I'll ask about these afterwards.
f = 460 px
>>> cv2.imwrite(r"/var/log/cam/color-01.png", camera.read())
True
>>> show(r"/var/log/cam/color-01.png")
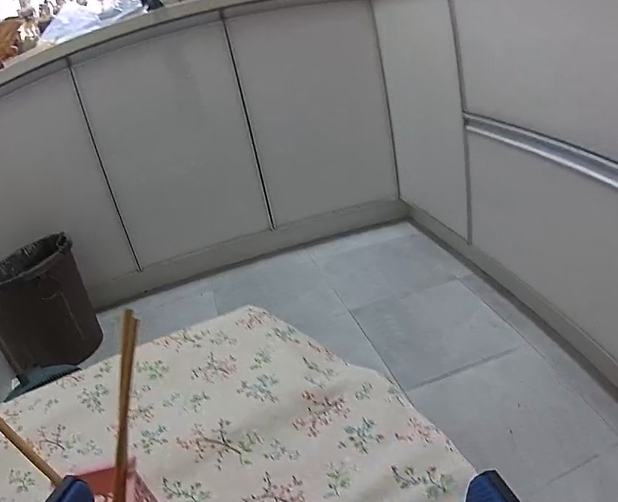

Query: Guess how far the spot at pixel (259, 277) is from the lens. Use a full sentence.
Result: Judging by eye, the spot at pixel (259, 277) is 128.9 cm from the camera.
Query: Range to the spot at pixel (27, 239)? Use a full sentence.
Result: Along the camera's viewing axis, the spot at pixel (27, 239) is 113.2 cm out.
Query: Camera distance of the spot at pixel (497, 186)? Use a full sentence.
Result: The spot at pixel (497, 186) has a depth from the camera of 91.0 cm.
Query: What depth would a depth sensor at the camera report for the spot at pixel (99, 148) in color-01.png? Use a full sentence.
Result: The camera sees the spot at pixel (99, 148) in color-01.png at a depth of 111.2 cm.
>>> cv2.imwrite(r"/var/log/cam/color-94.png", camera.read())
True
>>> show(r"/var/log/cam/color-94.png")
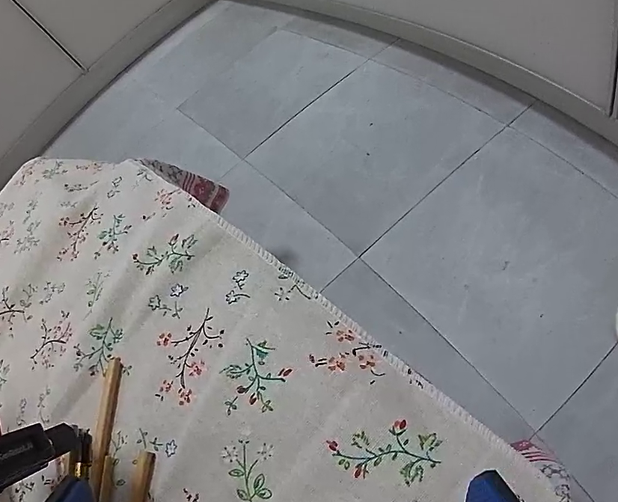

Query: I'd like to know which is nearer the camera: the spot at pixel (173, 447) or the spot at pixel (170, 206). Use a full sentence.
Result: From the camera's viewpoint, the closer of the spot at pixel (173, 447) and the spot at pixel (170, 206) is the spot at pixel (173, 447).
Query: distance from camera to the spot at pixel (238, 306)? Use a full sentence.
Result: The distance from the camera to the spot at pixel (238, 306) is 27.2 cm.
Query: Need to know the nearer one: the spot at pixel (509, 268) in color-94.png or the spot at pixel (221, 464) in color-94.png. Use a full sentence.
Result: Of the spot at pixel (509, 268) in color-94.png and the spot at pixel (221, 464) in color-94.png, the camera is closer to the spot at pixel (221, 464) in color-94.png.
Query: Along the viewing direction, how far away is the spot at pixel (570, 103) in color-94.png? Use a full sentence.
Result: The estimated depth of the spot at pixel (570, 103) in color-94.png from the camera is 51.8 cm.
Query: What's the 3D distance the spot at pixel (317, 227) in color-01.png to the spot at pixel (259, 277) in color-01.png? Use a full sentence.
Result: A string stretched from the spot at pixel (317, 227) in color-01.png to the spot at pixel (259, 277) in color-01.png would measure 24.5 cm.
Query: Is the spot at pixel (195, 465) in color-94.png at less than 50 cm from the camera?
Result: yes
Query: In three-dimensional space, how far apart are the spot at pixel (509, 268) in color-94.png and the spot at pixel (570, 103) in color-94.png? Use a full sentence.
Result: The spot at pixel (509, 268) in color-94.png and the spot at pixel (570, 103) in color-94.png are 24.9 cm apart.
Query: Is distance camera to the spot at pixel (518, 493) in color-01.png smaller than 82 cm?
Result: yes
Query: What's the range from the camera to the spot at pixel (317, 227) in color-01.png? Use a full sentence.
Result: The distance from the camera to the spot at pixel (317, 227) in color-01.png comes out to 140.0 cm.
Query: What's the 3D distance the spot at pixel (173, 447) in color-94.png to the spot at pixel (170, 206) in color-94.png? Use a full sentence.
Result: The spot at pixel (173, 447) in color-94.png and the spot at pixel (170, 206) in color-94.png sit about 17.8 cm from each other.
